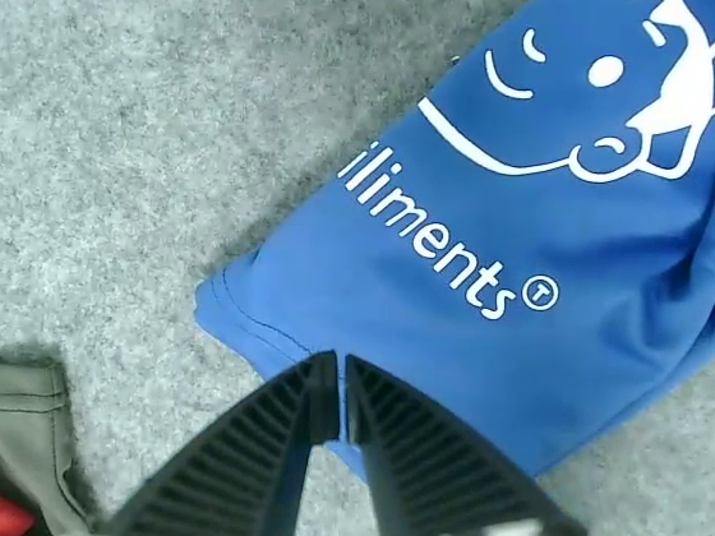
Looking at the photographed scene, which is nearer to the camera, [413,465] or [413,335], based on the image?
[413,465]

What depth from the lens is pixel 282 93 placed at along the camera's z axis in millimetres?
208

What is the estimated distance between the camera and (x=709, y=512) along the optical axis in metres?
0.242

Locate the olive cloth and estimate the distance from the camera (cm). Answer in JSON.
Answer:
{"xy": [14, 434], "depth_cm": 23.4}

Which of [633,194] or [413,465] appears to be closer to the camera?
[413,465]

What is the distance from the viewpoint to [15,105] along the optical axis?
215mm

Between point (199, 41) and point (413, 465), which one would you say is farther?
point (199, 41)

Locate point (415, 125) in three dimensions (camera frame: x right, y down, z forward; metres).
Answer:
(0.019, -0.048, 0.193)

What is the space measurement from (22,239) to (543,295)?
0.199 metres

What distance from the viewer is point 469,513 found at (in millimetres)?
84

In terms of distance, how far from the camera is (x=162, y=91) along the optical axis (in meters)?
0.210

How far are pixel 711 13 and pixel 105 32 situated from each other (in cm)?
20.4

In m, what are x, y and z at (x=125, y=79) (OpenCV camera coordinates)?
(-0.083, -0.068, 0.210)

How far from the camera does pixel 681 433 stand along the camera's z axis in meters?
0.233

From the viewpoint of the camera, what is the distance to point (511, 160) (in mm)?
197

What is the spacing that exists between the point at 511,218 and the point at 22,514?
0.236 metres

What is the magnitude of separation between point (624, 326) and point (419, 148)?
9.7cm

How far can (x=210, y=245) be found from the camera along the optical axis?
0.223 m
